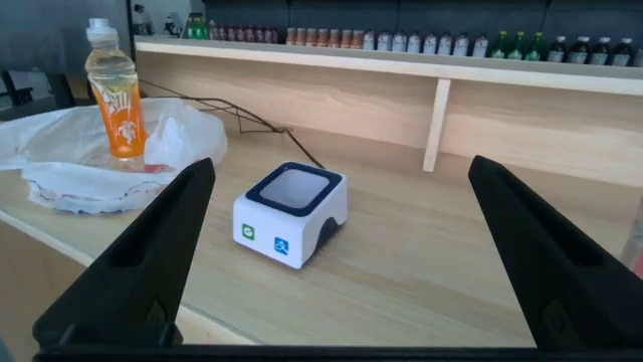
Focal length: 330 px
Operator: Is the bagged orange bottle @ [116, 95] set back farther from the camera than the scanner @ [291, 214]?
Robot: yep
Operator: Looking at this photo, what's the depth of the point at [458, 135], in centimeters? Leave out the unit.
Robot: 59
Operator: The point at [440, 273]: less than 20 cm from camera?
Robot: nope
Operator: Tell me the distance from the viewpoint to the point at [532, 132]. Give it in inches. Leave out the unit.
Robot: 21
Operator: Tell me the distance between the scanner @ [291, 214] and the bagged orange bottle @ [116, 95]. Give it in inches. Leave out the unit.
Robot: 15
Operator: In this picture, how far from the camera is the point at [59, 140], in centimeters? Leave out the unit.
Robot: 55
